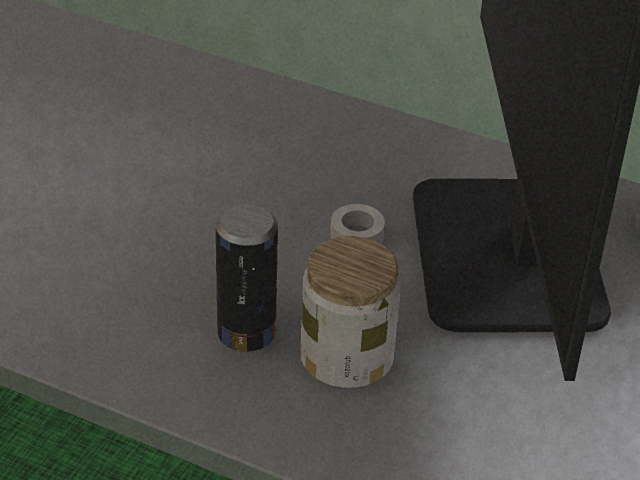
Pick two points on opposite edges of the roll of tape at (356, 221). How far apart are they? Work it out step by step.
True span ≈ 5.3 cm
Endpoints: (331, 219), (384, 225)
Apparent span = sqrt((384 - 331)^2 + (225 - 219)^2) = 53 px
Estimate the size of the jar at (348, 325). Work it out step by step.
True span ≈ 13.1 cm
Endpoints: (345, 387), (354, 236)
Apparent span = sqrt((354 - 345)^2 + (387 - 236)^2) = 151 px
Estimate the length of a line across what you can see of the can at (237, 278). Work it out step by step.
True span ≈ 5.2 cm
Endpoints: (216, 278), (276, 278)
Apparent span = 276 - 216 = 60 px
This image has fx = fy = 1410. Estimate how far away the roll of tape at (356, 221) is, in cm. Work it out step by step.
Distance = focal length * true span / apparent span = 1410 * 5.3 / 53 = 141.0 cm
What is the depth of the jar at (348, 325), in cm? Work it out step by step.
Distance = focal length * true span / apparent span = 1410 * 13.1 / 151 = 122.3 cm
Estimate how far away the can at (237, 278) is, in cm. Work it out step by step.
Distance = focal length * true span / apparent span = 1410 * 5.2 / 60 = 122.2 cm
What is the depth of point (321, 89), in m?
1.58
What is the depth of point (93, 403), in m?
1.21
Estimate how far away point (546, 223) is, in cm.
116.7
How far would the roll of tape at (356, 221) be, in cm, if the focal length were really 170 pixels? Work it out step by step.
Distance = focal length * true span / apparent span = 170 * 5.3 / 53 = 17.0 cm
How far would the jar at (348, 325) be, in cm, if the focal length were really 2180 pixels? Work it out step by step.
Distance = focal length * true span / apparent span = 2180 * 13.1 / 151 = 189.1 cm
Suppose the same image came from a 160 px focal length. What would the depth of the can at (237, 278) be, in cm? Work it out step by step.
Distance = focal length * true span / apparent span = 160 * 5.2 / 60 = 13.9 cm
